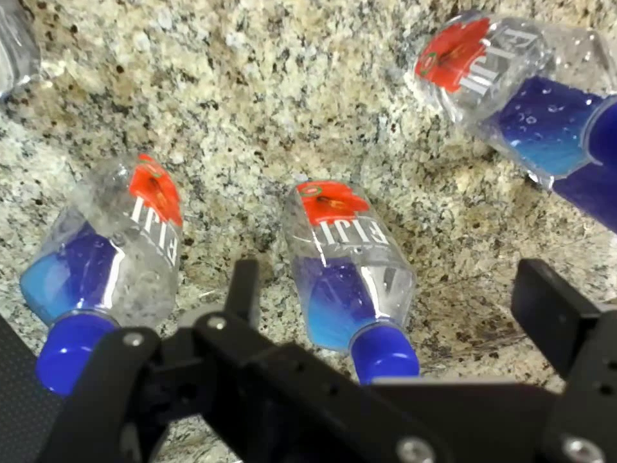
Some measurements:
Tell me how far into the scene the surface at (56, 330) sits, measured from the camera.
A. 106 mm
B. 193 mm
B
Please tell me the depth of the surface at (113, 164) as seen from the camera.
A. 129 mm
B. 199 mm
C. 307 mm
C
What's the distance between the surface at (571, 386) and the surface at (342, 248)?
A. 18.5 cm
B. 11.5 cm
A
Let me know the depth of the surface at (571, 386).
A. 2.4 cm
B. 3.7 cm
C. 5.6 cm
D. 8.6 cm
D
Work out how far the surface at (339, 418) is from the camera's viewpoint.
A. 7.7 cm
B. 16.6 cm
A
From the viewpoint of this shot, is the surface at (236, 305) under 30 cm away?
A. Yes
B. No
A
